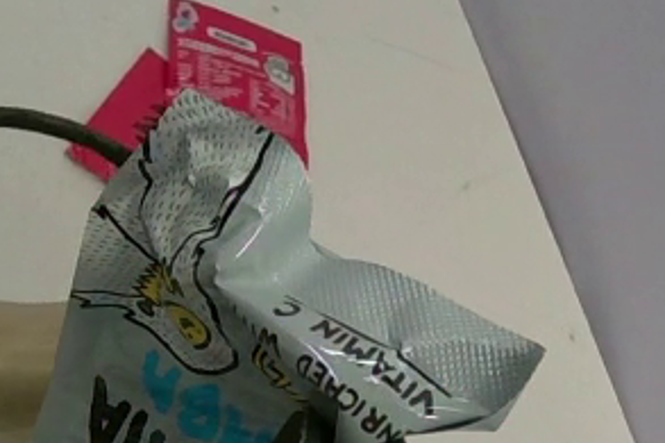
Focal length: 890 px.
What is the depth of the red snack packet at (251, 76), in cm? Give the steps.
Real size ~ 8.9 cm
Edges: (168, 36), (305, 103)
Apparent size = sqrt((305 - 168)**2 + (103 - 36)**2) = 153 px
Depth = focal length * real size / apparent size = 890 * 8.9 / 153 = 51.8 cm
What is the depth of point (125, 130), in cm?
48.5
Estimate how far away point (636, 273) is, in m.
0.634
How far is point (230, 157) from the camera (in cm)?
15.1
